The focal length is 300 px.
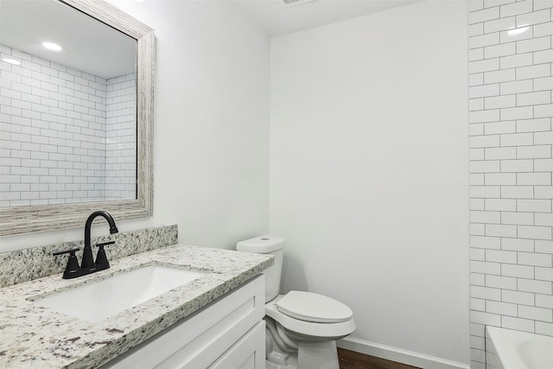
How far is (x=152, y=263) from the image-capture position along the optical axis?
119 cm

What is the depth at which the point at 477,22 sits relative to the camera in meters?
1.83

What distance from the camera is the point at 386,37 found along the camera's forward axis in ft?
6.87

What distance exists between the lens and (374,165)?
2115 millimetres

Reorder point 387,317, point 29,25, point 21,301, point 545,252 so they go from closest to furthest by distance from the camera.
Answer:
point 21,301, point 29,25, point 545,252, point 387,317

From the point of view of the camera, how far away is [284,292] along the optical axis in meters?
2.42

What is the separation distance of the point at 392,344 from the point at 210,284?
1.69 m

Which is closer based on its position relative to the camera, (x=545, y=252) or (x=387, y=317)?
(x=545, y=252)

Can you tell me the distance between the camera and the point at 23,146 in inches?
37.4

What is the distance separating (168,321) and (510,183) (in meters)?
1.97

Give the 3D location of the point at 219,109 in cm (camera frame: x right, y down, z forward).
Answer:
(-37, -48, 189)

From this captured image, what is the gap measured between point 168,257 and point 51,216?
44cm

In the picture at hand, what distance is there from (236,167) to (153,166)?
2.34ft

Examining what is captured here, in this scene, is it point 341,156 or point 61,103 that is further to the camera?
point 341,156

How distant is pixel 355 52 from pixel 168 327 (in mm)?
2141

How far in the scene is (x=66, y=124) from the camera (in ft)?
3.51

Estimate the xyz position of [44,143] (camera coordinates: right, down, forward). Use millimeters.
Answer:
(-785, -137, 1004)

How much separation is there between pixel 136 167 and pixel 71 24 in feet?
1.89

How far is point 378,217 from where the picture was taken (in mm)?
2102

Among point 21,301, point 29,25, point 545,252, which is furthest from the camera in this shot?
point 545,252

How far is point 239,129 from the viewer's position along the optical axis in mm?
2100

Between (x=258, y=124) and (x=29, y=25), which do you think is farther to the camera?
(x=258, y=124)

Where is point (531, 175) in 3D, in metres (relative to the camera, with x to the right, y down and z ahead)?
(1.47, -0.05, 1.70)
